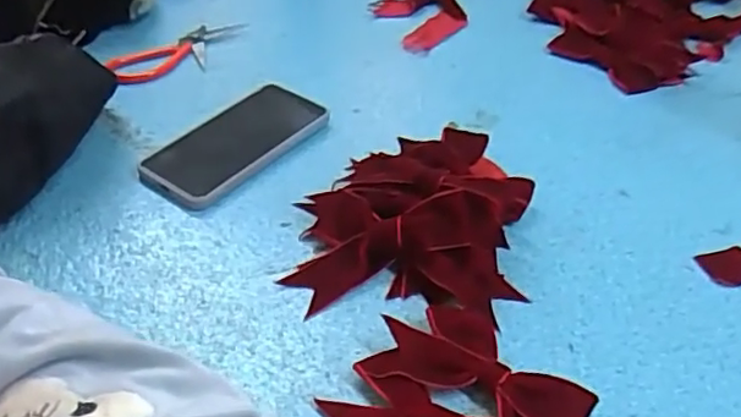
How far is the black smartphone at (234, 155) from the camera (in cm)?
60.5
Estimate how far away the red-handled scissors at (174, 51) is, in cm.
72.2
